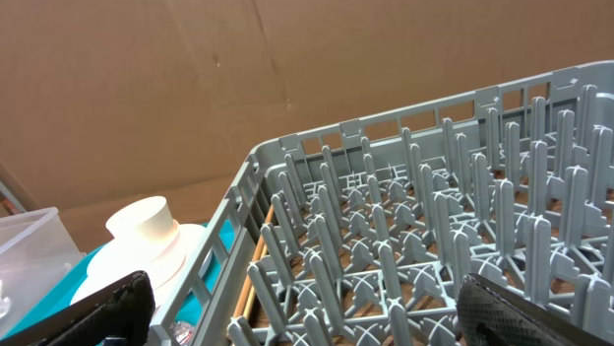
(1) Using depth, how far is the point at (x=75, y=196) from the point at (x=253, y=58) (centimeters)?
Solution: 58.8
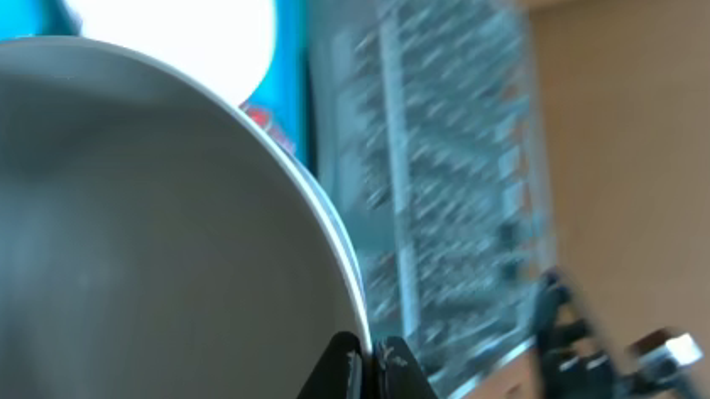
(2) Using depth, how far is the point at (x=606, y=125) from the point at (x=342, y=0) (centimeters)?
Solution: 74.1
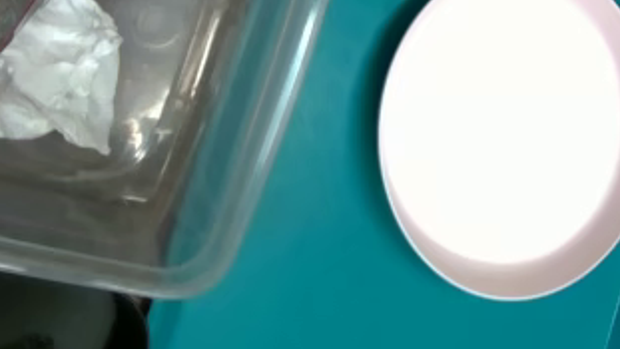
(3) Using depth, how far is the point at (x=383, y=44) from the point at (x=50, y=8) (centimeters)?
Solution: 15.9
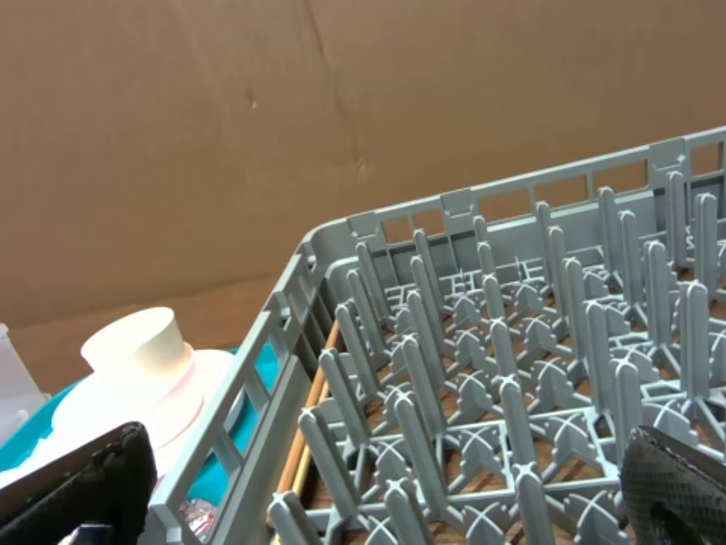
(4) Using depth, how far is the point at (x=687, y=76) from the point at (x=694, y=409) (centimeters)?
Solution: 37.4
